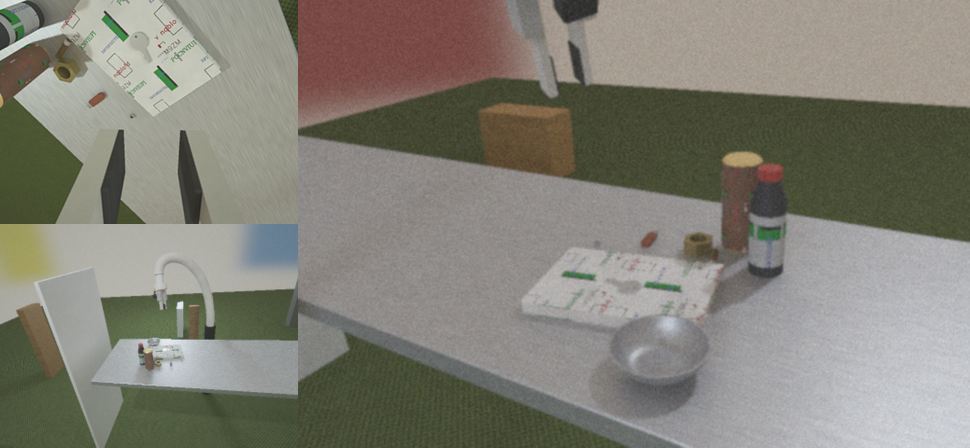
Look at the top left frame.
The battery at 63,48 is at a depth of 392 millimeters.
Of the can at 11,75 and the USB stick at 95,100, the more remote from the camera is the USB stick.
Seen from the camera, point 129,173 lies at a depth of 586 millimeters.
